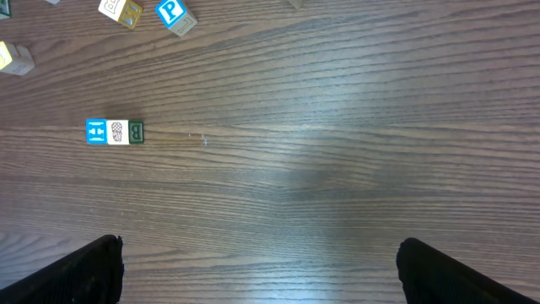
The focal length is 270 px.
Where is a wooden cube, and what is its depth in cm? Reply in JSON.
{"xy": [18, 64], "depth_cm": 36.8}
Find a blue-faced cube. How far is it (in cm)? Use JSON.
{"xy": [96, 123], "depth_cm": 33.8}
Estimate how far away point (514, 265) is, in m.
0.285
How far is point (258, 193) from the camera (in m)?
0.335
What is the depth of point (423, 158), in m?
0.295
